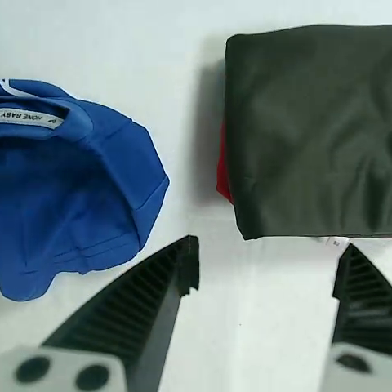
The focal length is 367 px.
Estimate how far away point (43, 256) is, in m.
0.24
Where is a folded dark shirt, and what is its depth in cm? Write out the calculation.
Position in the image: (341, 130)
Edges: (344, 25), (344, 236)
Size in the image = 236 − 25 = 211 px
Actual size ≈ 15.1 cm
Distance from the camera = focal length × actual size ÷ size in the image = 367 × 15.1 ÷ 211 = 26.3 cm
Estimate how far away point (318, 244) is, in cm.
30.3
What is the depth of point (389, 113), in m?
0.27
